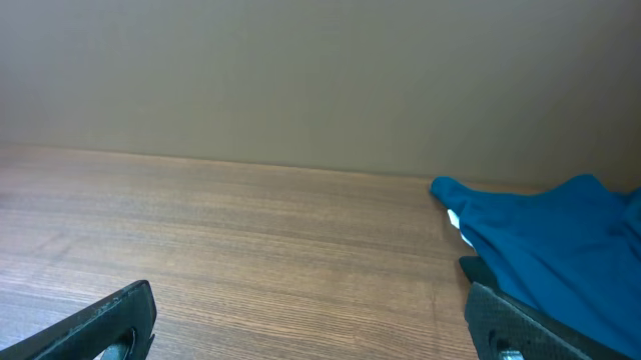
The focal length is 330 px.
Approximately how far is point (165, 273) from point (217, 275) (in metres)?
0.060

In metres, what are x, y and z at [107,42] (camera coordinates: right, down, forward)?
(-0.378, -0.246, 0.580)

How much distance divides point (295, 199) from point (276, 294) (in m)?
0.205

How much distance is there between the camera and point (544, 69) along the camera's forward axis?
481 mm

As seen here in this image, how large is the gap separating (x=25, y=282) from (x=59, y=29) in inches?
18.72

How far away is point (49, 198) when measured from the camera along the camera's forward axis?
514 millimetres

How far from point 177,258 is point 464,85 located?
1.587 ft

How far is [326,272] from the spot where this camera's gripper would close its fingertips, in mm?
291

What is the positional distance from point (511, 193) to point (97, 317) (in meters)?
0.613

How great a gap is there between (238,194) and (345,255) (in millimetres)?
223

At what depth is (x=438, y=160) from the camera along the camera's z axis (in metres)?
0.575

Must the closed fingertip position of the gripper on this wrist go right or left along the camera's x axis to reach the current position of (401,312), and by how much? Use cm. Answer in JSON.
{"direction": "right", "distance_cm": 8.4}

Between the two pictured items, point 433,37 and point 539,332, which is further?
point 433,37

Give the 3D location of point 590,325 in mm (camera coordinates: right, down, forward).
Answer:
(248, 134, 293)

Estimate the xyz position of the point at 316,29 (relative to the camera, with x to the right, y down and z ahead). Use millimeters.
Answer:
(-1, -235, 508)

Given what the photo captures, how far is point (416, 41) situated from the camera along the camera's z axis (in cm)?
49.3

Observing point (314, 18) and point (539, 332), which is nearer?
point (539, 332)

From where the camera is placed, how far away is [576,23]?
0.449 metres

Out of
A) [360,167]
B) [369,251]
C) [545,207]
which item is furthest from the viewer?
[360,167]

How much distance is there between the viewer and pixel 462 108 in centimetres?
52.7

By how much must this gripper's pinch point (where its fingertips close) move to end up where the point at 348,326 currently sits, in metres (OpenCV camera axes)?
(0.029, 0.107, 0.215)

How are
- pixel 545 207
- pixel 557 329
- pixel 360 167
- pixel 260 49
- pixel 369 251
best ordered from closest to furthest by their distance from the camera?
pixel 557 329, pixel 369 251, pixel 545 207, pixel 260 49, pixel 360 167

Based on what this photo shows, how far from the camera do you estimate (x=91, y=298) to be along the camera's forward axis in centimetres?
33.1

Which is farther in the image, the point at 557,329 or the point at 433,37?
the point at 433,37

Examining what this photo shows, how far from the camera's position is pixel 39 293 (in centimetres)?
33.7

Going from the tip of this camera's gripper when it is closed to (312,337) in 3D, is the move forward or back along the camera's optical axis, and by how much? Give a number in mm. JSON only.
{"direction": "forward", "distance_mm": 202}

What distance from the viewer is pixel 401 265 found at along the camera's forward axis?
39.1 cm
